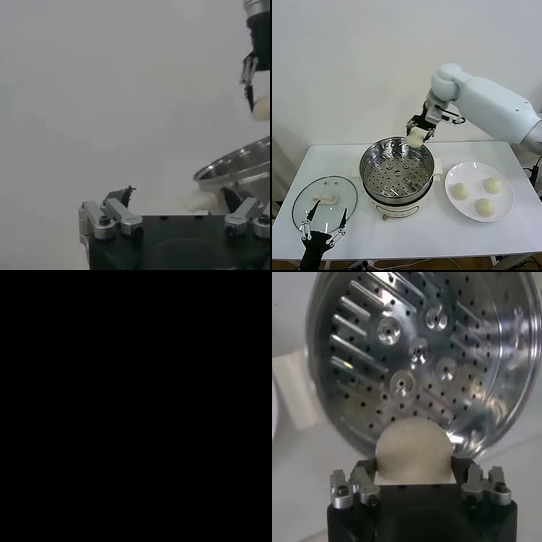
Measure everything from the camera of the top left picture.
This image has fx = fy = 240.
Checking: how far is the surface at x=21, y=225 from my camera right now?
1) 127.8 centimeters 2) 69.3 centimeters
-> 2
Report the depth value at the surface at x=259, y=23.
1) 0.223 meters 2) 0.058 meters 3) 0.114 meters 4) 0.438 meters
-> 4
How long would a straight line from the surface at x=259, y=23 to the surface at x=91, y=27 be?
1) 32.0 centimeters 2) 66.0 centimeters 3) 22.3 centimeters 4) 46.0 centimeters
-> 4
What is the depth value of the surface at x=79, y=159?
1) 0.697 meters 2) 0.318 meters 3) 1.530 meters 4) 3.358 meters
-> 1
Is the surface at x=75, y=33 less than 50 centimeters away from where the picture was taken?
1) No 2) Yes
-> 1
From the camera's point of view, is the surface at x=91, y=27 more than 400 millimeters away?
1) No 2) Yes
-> 2
